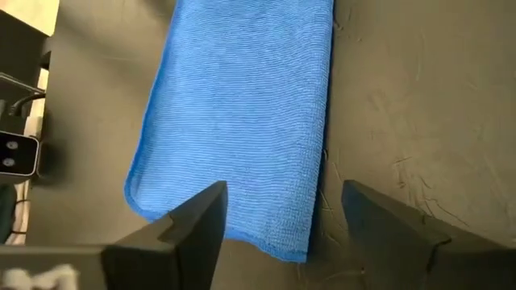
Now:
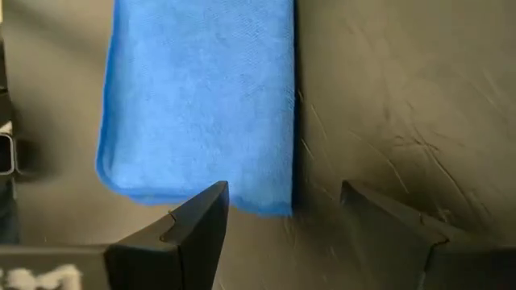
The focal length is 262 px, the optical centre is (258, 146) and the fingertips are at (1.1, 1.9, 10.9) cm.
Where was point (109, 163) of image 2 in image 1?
[136, 185]
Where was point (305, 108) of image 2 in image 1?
[328, 166]
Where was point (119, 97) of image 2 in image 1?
[157, 125]
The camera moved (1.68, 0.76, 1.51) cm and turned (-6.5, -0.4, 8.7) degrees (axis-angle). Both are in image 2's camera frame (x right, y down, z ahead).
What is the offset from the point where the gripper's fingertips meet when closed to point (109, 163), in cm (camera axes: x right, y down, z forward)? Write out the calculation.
Same point in image 1: (136, 185)
Lens distortion: small
Corrected for the turn = (136, 185) rotated by (6.5, 0.4, -8.7) degrees = (145, 173)
Parallax in x = 145 - 109 = 36 px
Pixels from centre = 145 - 258 = -113 px
Depth = (focal length × move right - pixels from centre × move ahead) / parallax = (262 × 1.68 - (-113) × 1.51) / 36 = (440.16 - (-170.63)) / 36 = 610.79 / 36 = 17.0 cm
Right of the camera = (x - centre x) × depth / focal length = (109 - 258) × 17.0 / 262 = -9.7 cm
Down from the camera = (y - centre y) × depth / focal length = (163 - 146) × 17.0 / 262 = 1.1 cm
Offset = (right, down, depth) - fingertips = (-9.7, 1.1, 17.0) - (1.1, 1.9, 10.9) = (-10.8, -0.8, 6.1) cm
Between the fingers? no
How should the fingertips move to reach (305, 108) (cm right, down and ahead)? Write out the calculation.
Same point in image 1: (328, 166)
Lens distortion: small
Corrected for the turn = (328, 166) rotated by (6.5, 0.4, -8.7) degrees = (330, 125)
Parallax in x = 330 - 305 = 25 px
Pixels from centre = 330 - 258 = 72 px
Depth = (focal length × move right - pixels from centre × move ahead) / parallax = (262 × 1.68 - 72 × 1.51) / 25 = (440.16 - 108.72) / 25 = 331.44 / 25 = 13.3 cm
Right of the camera = (x - centre x) × depth / focal length = (305 - 258) × 13.3 / 262 = 2.4 cm
Down from the camera = (y - centre y) × depth / focal length = (108 - 146) × 13.3 / 262 = -1.9 cm
Offset = (right, down, depth) - fingertips = (2.4, -1.9, 13.3) - (1.1, 1.9, 10.9) = (1.3, -3.8, 2.4) cm
Between the fingers? no
